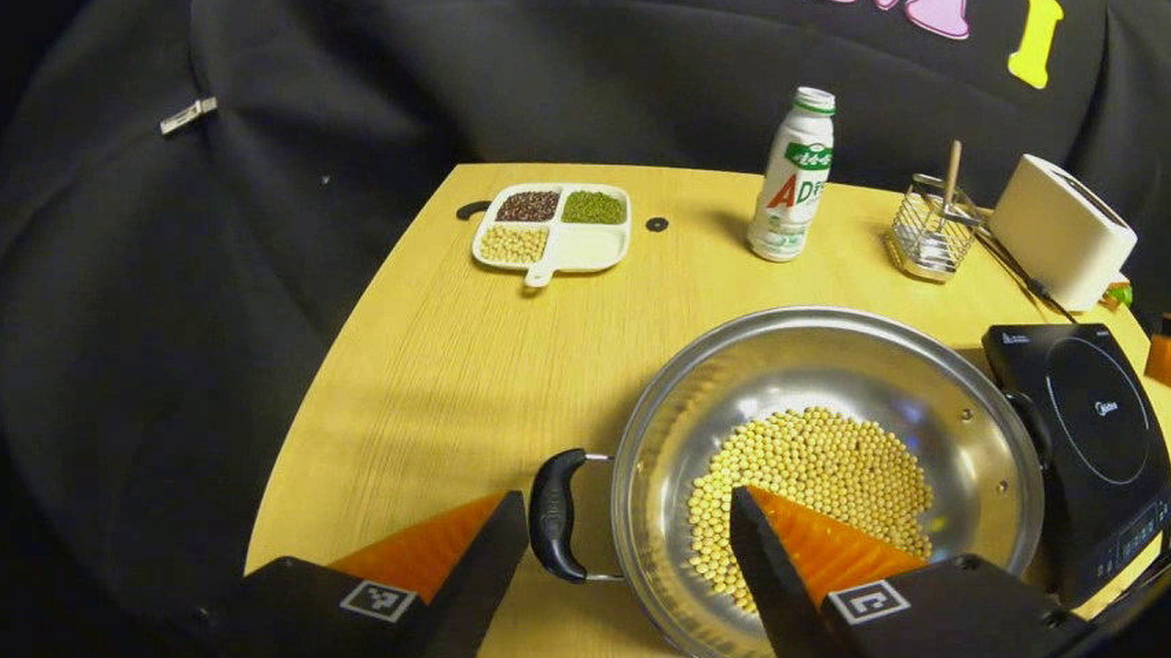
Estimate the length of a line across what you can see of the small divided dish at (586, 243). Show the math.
Real span ≈ 16.2 cm
Opposite edges: (474, 234), (628, 234)
Apparent span = 628 − 474 = 154 px
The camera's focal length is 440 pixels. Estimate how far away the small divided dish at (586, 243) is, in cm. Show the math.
Depth = focal length × real span ÷ apparent span = 440 × 16.2 ÷ 154 = 46.3 cm
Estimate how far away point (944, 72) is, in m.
0.52
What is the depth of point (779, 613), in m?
0.08
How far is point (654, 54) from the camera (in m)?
0.53
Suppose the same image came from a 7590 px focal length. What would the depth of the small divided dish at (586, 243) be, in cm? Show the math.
Depth = focal length × real span ÷ apparent span = 7590 × 16.2 ÷ 154 = 798.4 cm
